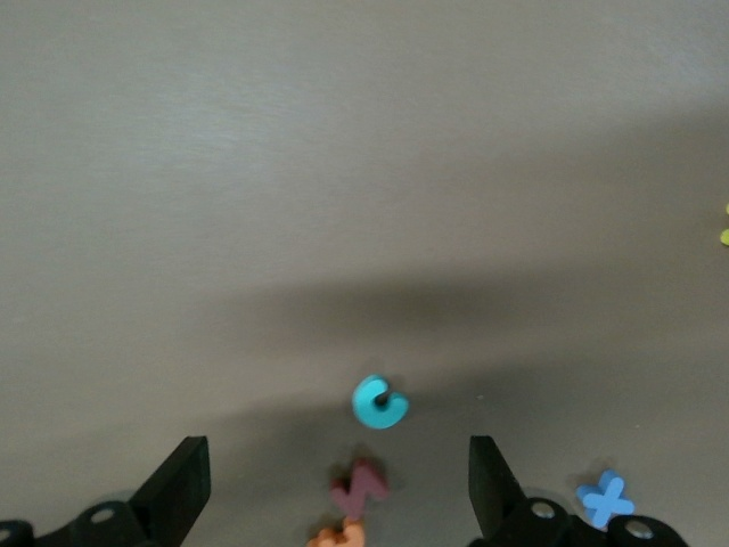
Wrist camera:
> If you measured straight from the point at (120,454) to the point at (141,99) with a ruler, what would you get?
approximately 0.17 m
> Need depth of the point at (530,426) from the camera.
approximately 0.23 m
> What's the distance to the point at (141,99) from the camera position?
approximately 0.19 m
